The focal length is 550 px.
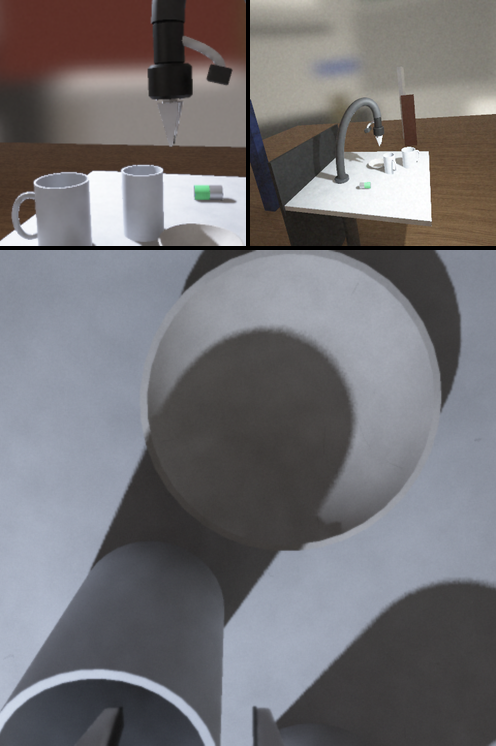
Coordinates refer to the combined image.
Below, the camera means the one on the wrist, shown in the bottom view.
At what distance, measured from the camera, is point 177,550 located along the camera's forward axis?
0.27 m

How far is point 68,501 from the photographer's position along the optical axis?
26.6cm

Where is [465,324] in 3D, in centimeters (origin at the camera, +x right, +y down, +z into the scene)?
(9.8, -7.9, 25.1)

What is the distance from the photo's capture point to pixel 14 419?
0.838 feet

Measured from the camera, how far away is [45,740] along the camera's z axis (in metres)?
0.21

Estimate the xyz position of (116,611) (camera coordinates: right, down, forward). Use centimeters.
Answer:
(-4.7, 4.1, 19.9)

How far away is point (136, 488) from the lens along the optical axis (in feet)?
0.87

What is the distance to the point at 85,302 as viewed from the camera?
243 mm

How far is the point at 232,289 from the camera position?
8.97 inches

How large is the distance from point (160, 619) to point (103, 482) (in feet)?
0.30

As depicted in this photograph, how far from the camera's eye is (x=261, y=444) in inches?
10.15

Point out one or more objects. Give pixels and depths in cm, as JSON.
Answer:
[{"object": "mug", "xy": [133, 638], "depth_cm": 18.1}]
